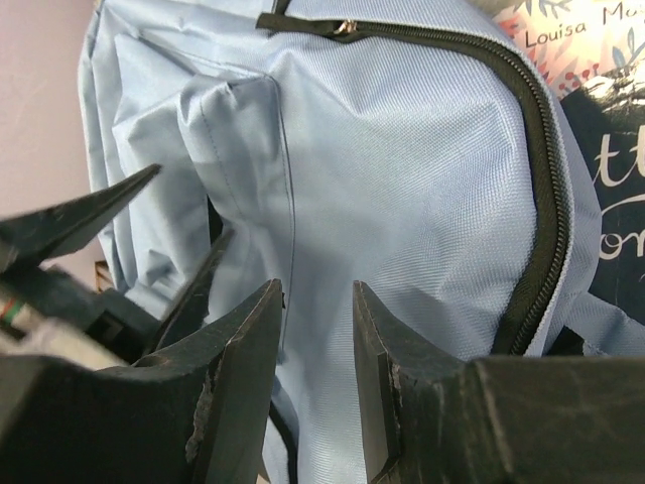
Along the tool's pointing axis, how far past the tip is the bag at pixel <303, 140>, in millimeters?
105 millimeters.
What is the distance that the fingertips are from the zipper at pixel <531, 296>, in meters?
0.073 meters.
